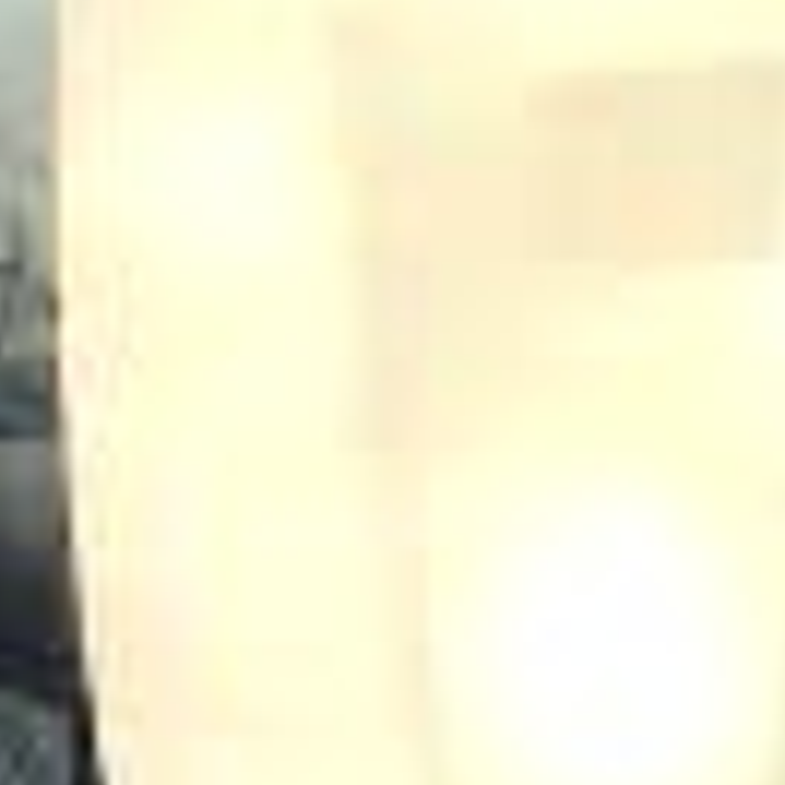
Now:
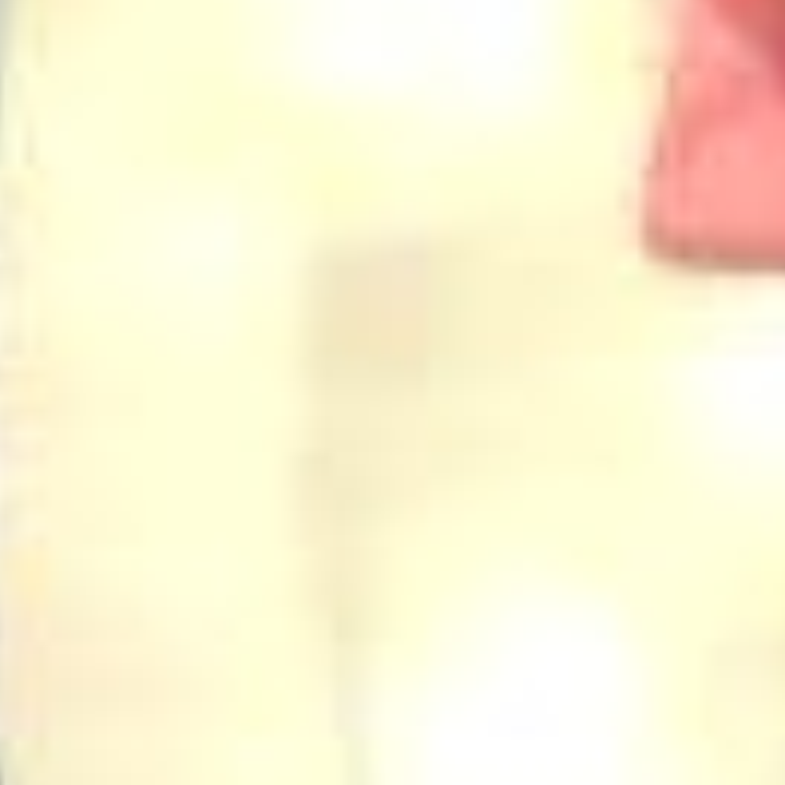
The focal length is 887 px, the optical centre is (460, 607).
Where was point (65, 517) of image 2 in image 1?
[186, 476]
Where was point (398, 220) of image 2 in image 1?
[695, 28]
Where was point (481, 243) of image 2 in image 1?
out of view
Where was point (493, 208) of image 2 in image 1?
out of view
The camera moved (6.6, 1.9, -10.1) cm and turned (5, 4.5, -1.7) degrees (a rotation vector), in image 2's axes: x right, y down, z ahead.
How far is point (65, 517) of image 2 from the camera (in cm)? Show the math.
Match in image 1: (186, 476)
Lens distortion: too large to triangulate
Depth by eye ≈ 36.7 cm
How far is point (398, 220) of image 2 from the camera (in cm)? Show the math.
Match in image 1: (695, 28)
Lens distortion: too large to triangulate
Depth by eye ≈ 29.8 cm
